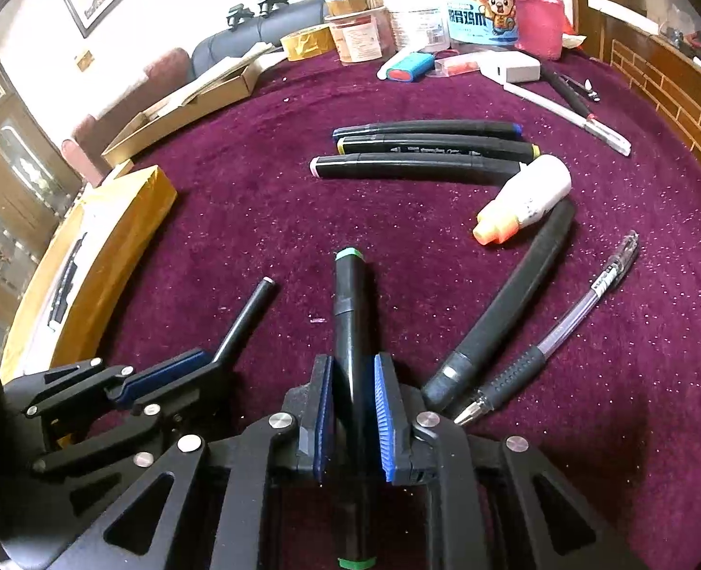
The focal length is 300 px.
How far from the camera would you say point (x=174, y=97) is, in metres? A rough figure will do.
0.46 m
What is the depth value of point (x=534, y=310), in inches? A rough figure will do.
5 in
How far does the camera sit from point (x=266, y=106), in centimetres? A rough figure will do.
33 cm
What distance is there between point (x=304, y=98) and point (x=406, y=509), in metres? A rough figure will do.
0.39 m
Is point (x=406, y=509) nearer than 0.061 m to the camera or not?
nope
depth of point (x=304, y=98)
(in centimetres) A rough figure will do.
31 cm
